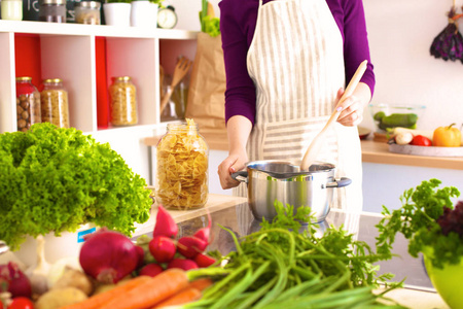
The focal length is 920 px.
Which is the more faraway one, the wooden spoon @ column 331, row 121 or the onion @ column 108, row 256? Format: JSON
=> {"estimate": "wooden spoon"}
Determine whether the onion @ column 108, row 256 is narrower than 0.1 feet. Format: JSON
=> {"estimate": false}
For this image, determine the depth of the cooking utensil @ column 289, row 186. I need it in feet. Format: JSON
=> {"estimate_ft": 6}
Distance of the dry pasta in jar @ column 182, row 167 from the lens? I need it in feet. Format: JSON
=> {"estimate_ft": 7}
